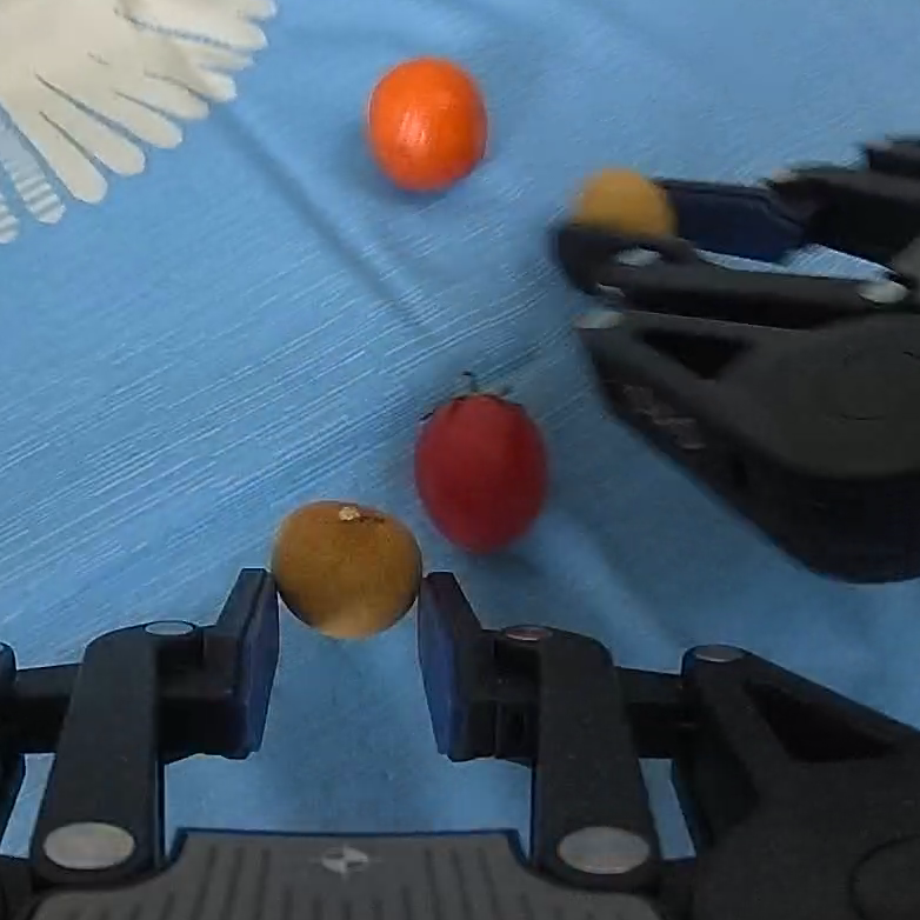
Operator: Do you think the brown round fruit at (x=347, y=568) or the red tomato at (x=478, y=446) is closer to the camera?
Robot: the brown round fruit
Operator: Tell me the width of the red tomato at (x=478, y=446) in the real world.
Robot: ~2.9 cm
